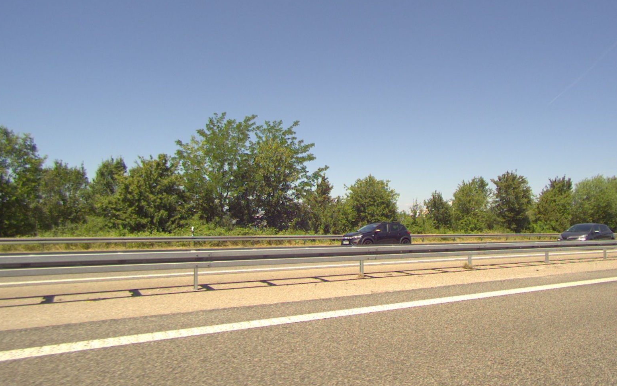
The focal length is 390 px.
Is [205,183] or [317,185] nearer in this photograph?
[205,183]

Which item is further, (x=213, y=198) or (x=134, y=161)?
(x=213, y=198)

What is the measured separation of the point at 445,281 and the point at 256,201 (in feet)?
83.9

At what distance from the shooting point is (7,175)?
2603 centimetres

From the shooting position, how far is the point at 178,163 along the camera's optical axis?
108ft

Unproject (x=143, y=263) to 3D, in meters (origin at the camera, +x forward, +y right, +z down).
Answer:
(6.87, -2.88, 1.19)

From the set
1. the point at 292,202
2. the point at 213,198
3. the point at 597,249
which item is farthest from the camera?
the point at 292,202

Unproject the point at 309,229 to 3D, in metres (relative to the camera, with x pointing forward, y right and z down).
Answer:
(33.28, 0.05, 2.97)

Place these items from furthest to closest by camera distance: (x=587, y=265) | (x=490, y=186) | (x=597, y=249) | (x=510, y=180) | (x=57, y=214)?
(x=490, y=186) > (x=510, y=180) > (x=57, y=214) > (x=597, y=249) > (x=587, y=265)

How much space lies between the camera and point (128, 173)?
28831 mm

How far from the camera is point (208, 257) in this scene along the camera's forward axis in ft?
24.4

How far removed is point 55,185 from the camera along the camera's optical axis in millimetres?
26715

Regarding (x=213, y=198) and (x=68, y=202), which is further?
(x=213, y=198)

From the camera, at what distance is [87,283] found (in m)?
7.90

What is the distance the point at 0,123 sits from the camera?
25.5m

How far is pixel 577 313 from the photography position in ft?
19.3

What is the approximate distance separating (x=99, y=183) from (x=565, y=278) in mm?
30842

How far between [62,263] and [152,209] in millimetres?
22797

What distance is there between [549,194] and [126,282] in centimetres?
5975

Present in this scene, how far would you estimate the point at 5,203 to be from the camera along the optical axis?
82.4 feet

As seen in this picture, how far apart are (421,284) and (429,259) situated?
5169 mm

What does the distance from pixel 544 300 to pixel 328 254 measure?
4236mm

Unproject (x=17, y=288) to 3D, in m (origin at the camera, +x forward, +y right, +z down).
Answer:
(7.32, -5.36, 1.70)
